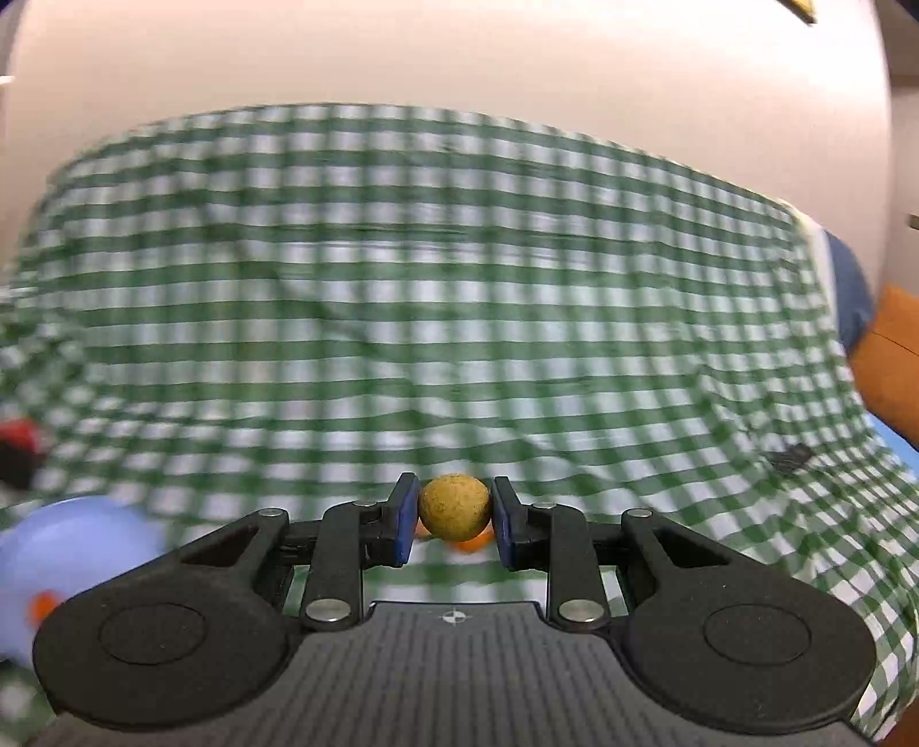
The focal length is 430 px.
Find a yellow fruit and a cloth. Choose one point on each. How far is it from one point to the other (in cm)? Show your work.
Yellow fruit: pixel (454, 507), depth ~ 13.0 cm
Cloth: pixel (288, 307), depth ~ 56.1 cm
Offset in the image plane ~ 27.6 cm
Depth offset = 56.1 - 13.0 = 43.1 cm
Total distance = sqrt(offset in the image plane**2 + depth offset**2) = sqrt(27.6**2 + 43.1**2) = 51.2 cm
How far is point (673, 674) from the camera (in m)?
0.039
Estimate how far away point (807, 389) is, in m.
0.642
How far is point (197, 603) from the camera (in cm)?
5.1
